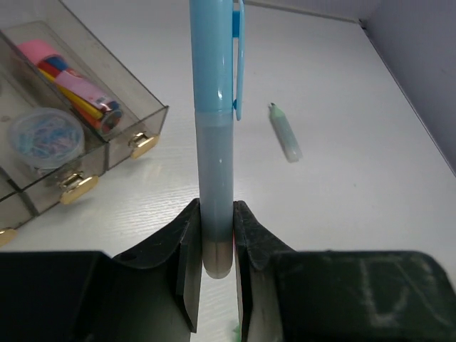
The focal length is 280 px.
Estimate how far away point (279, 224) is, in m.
0.369
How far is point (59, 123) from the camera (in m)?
0.267
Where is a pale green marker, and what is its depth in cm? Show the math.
Pixel: (283, 132)
Edges: (271, 103), (296, 161)
Span in pixels = √((296 - 271)² + (161 - 103)²) = 63 px
Physical span ≈ 10.5 cm
Distance = focal length × physical span / span in pixels = 280 × 10.5 / 63 = 46.7 cm
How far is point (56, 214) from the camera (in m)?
0.275
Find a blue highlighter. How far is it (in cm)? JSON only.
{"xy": [216, 24], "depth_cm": 8.8}
